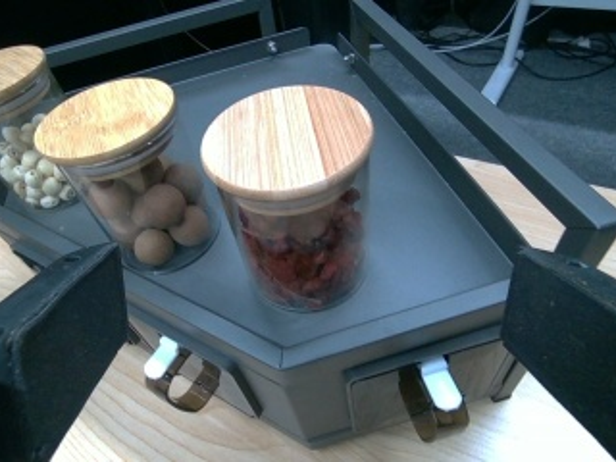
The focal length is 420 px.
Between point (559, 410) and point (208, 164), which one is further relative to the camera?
point (559, 410)

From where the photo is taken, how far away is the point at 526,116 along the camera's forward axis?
152.9 cm

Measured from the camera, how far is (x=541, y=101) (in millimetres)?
1582

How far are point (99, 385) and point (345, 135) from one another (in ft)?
0.927

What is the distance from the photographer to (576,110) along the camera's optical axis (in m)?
1.518

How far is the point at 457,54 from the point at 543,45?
1.144ft

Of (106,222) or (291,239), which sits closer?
(291,239)

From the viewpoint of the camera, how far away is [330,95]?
17.4 cm

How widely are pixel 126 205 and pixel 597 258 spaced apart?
0.656 feet

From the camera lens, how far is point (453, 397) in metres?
0.186

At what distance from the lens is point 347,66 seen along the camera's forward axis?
35.2 centimetres

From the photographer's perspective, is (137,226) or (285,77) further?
(285,77)

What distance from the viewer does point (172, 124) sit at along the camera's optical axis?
7.22 inches

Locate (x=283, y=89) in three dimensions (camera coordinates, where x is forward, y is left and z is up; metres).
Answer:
(0.182, 0.011, 0.061)

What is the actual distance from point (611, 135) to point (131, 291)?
1.643 m

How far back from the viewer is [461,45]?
6.105ft

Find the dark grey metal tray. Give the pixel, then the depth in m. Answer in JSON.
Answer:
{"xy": [432, 239], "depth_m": 0.224}

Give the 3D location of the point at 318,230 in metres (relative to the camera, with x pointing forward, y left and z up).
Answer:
(0.159, -0.004, 0.000)
